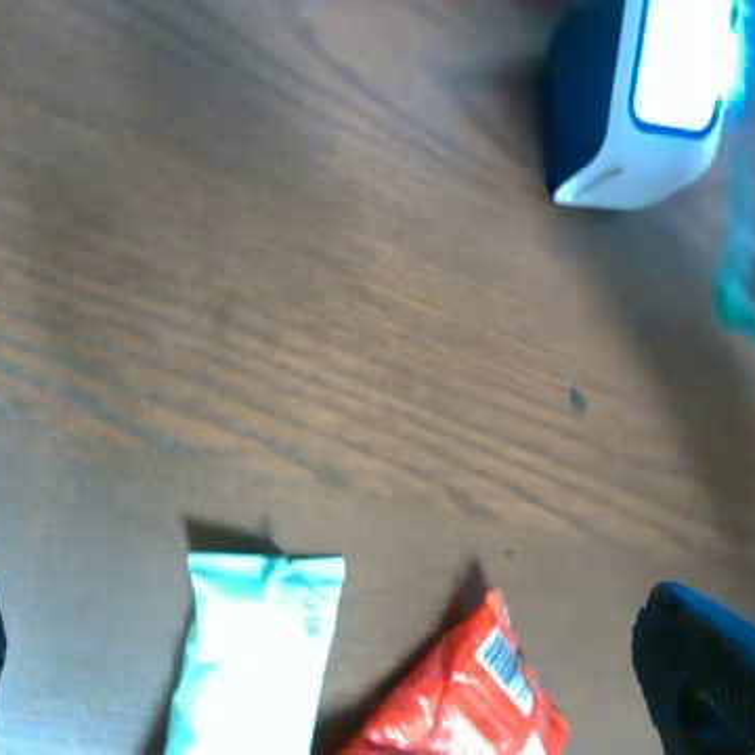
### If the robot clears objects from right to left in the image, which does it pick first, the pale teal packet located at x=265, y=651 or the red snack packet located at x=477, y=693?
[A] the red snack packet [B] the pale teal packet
A

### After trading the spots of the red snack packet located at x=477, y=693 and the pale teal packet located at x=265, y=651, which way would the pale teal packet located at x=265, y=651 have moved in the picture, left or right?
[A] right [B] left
A

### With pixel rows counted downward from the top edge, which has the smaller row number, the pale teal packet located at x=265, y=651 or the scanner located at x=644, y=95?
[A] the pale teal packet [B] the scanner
B

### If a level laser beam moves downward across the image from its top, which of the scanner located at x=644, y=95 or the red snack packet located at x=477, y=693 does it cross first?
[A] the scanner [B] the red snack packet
A

